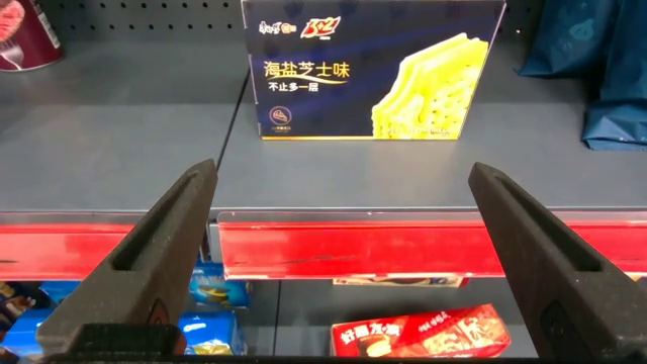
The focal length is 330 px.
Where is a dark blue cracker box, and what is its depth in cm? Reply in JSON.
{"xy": [367, 66], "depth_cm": 24.2}
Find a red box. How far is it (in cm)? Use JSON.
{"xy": [463, 333], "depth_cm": 47.7}
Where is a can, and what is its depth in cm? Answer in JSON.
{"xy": [30, 44], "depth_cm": 34.5}
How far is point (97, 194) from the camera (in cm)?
23.0
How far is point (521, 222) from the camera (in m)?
0.094
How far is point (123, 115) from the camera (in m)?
0.301
